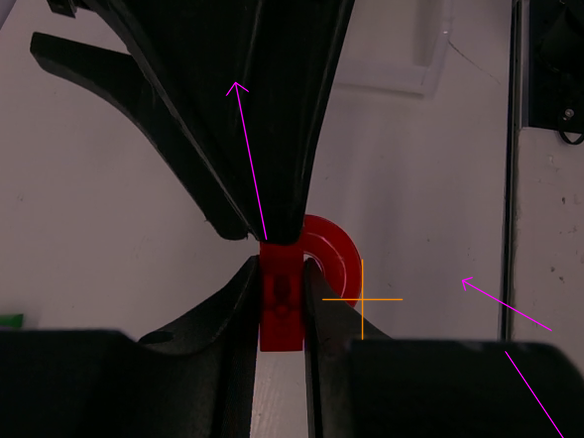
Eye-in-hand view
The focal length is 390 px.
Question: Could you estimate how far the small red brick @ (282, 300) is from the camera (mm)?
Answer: 100 mm

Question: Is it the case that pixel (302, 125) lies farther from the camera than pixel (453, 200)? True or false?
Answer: false

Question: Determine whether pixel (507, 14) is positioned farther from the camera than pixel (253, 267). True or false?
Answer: true

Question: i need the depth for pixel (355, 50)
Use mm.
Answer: 491 mm

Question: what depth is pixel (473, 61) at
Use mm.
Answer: 475 mm

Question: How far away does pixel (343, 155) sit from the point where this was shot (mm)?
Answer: 449 mm

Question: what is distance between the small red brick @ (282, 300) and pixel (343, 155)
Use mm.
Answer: 367 mm

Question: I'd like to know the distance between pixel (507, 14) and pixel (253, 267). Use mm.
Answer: 547 mm

